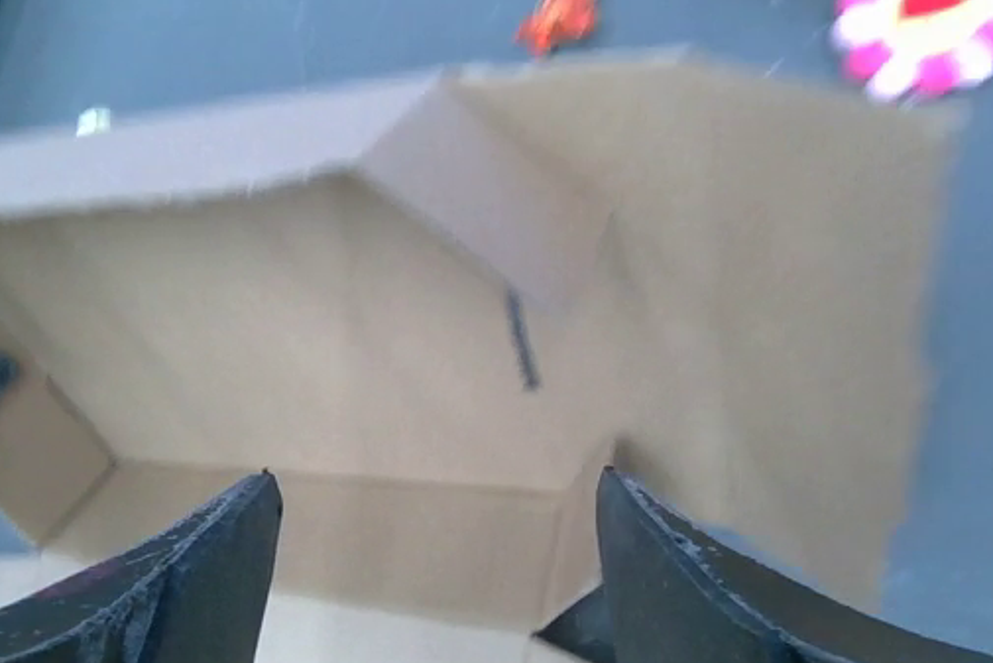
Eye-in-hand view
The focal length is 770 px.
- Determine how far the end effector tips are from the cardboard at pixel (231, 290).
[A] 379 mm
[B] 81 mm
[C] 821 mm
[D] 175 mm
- [D]
